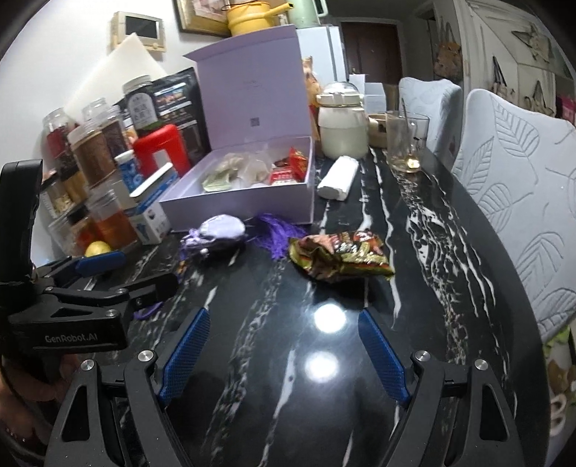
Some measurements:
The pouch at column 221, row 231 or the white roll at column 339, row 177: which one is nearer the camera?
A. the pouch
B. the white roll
A. the pouch
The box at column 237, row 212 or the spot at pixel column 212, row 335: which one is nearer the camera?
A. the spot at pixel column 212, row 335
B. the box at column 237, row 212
A. the spot at pixel column 212, row 335
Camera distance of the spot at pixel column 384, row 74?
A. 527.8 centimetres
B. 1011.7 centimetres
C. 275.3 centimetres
C. 275.3 centimetres
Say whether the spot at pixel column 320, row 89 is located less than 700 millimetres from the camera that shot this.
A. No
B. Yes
B. Yes
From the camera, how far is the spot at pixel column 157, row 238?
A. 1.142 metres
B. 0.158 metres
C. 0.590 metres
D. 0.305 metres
D. 0.305 metres
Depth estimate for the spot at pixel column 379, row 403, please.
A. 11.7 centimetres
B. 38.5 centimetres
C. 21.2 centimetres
A. 11.7 centimetres
